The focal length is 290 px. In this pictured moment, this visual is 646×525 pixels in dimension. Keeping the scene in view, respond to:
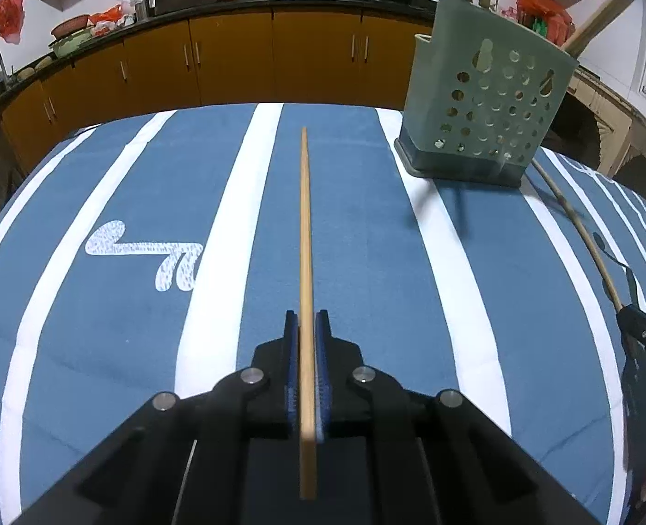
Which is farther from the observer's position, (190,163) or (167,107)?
(167,107)

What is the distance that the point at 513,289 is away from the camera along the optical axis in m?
0.151

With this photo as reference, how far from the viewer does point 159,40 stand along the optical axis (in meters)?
0.834

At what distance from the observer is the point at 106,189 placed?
0.183 m

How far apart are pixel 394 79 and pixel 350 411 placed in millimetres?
1398

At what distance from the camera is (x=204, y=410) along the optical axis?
6.3 cm

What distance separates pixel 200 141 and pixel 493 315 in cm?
26.9

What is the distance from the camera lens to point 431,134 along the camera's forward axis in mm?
183

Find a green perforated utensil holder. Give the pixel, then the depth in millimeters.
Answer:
[487, 107], 159 millimeters

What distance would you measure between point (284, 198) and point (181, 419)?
15.1cm

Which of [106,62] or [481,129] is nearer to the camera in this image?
[481,129]

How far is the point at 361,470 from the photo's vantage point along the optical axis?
0.091 meters

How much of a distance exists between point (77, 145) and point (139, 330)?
303 mm

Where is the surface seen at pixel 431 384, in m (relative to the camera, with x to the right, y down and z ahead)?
(0.051, 0.057, 0.116)

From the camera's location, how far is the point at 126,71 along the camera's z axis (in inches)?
36.06

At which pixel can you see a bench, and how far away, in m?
(76, 320), 0.115 m

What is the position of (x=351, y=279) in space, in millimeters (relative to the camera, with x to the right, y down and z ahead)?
(15, 9, 149)

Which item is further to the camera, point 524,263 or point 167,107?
point 167,107

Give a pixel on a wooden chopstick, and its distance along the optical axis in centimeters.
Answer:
(305,236), 15.5 centimeters

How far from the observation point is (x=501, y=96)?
0.149 metres
